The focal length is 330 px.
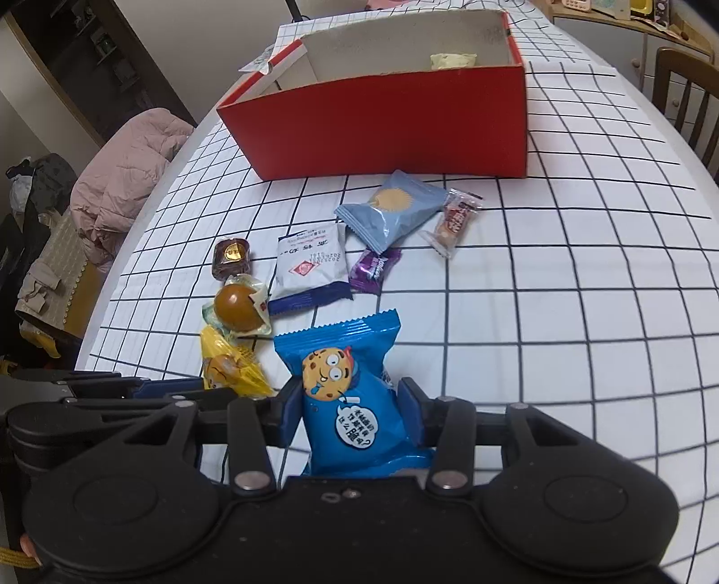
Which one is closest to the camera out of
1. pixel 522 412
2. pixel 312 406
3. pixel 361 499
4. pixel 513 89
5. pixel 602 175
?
pixel 361 499

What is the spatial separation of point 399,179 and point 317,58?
0.909 feet

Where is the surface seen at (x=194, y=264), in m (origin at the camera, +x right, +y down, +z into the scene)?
(-0.169, -0.045, 0.328)

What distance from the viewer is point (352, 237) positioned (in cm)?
27.4

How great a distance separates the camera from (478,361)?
19.4 centimetres

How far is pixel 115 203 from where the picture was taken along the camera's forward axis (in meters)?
0.818

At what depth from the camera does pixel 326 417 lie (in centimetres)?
13.1

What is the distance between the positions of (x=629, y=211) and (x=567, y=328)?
0.136 m

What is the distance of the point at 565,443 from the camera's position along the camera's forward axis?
6.8 centimetres

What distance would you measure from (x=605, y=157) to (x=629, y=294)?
16.0 cm

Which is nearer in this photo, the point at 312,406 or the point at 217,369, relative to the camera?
the point at 312,406

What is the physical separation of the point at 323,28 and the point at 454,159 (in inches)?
29.55

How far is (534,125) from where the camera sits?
0.928 feet

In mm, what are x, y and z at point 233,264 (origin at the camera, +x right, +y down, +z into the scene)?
(-104, -36, 276)

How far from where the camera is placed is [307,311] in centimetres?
25.2

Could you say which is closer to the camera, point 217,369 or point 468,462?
point 468,462

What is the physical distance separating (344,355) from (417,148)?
0.675ft

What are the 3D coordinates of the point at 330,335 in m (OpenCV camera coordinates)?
(-0.011, 0.013, 0.153)

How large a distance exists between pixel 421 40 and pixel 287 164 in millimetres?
246

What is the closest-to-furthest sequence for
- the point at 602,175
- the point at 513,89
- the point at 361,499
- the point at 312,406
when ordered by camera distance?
the point at 361,499
the point at 312,406
the point at 513,89
the point at 602,175

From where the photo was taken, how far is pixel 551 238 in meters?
0.217

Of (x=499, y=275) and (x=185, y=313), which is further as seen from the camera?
(x=185, y=313)

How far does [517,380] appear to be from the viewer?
0.181 meters
